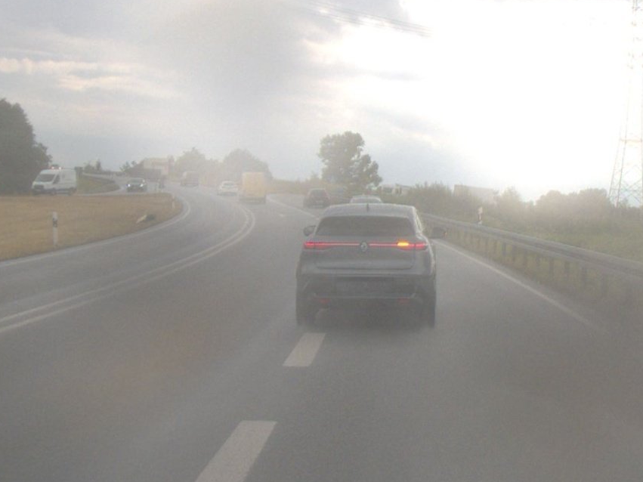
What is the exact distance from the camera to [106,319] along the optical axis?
17.0 m

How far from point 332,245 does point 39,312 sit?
585 centimetres

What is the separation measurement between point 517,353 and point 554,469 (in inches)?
235

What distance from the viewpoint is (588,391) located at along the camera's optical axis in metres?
10.1

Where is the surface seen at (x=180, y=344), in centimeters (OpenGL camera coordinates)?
(-154, -110, -1390)

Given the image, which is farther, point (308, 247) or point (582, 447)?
point (308, 247)

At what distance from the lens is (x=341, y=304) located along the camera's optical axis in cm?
1411

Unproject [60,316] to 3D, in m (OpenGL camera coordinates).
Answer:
(-3.59, -0.99, -17.55)

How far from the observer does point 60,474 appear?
7.39m

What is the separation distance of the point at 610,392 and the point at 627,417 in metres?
1.42

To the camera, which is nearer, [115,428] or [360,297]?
[115,428]

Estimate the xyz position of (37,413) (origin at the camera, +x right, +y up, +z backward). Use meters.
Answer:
(-2.10, -1.23, -9.49)

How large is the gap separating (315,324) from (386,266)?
1029mm

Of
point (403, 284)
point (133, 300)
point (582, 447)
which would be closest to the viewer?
point (582, 447)

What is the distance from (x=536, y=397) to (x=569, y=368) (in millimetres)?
1836

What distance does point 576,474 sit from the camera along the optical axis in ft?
23.0

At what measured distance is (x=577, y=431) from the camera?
8.32m

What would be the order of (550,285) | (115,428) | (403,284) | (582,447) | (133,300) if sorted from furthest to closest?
(550,285) → (133,300) → (403,284) → (115,428) → (582,447)

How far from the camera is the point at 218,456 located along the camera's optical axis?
26.0ft

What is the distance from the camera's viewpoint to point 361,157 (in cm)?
1392

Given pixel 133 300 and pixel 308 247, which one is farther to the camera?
pixel 133 300

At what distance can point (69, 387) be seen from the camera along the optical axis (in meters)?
10.8

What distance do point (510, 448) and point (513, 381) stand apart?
2959 millimetres
